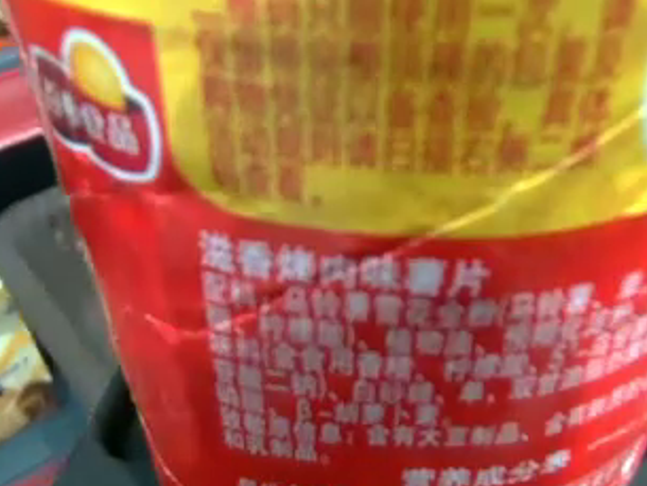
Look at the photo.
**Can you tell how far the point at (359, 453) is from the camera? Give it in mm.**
55 mm

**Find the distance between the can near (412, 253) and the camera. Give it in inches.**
1.8 in

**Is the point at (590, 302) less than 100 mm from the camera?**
Yes

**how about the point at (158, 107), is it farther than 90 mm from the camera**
No

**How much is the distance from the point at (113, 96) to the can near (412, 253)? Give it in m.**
0.022 m

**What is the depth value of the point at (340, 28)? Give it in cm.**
3.8 cm

